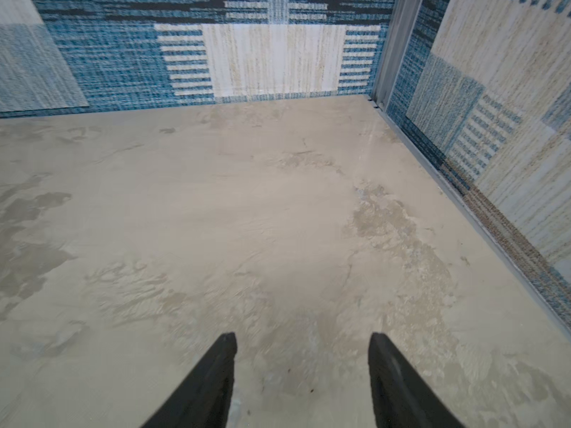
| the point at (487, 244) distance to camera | 27.0 cm |
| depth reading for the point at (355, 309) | 22.6 cm |
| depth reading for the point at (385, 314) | 22.2 cm |
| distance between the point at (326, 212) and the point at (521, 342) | 22.2 cm |
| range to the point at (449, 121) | 38.1 cm |
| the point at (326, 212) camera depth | 29.8 cm |
